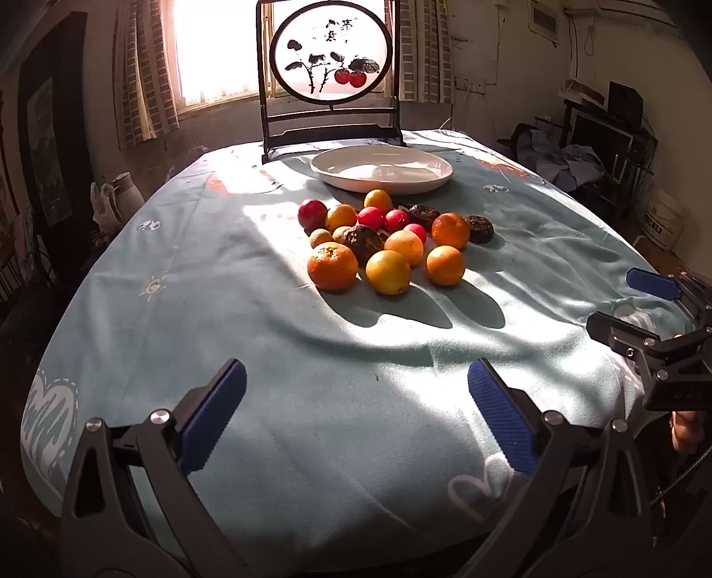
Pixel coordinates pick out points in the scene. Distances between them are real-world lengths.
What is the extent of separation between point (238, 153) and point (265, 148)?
161mm

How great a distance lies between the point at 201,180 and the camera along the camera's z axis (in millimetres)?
482

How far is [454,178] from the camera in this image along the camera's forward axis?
46.4cm

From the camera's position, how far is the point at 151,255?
0.30m

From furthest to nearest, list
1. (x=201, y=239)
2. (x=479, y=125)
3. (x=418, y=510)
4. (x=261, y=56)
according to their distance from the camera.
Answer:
(x=479, y=125)
(x=261, y=56)
(x=201, y=239)
(x=418, y=510)

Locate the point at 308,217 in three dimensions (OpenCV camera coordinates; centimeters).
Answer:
(-5.8, -7.9, 32.4)

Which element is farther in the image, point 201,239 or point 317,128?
point 317,128

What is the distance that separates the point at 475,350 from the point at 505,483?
0.335ft

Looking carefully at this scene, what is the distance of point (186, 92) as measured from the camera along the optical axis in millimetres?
882

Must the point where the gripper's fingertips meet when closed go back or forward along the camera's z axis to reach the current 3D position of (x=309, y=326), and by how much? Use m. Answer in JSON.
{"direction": "forward", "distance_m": 0.087}

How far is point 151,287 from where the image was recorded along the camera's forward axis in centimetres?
25.5

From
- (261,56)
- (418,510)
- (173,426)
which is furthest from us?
(261,56)

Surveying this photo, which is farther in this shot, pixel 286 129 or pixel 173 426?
pixel 286 129

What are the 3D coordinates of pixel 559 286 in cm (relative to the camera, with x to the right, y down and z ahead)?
(22.6, 0.4, 24.3)

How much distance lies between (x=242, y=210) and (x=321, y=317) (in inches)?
10.02

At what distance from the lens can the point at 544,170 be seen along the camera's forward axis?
0.93 meters

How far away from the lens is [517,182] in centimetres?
46.2

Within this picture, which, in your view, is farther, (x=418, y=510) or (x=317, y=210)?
(x=317, y=210)

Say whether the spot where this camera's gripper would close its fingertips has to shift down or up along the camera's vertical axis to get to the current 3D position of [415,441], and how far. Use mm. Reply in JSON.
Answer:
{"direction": "down", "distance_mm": 57}

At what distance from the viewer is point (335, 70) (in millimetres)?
526

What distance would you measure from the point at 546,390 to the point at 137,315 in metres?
0.38

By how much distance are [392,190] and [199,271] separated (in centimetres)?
27.8

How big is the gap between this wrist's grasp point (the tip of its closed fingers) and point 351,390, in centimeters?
5.6

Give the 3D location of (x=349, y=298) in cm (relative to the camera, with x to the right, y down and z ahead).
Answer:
(-0.6, 1.4, 24.3)

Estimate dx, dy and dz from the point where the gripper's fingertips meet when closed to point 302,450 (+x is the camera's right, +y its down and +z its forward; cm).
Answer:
(-3.1, 6.3, 0.4)

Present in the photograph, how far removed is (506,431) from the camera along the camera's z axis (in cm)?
7.1

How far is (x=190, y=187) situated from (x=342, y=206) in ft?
1.18
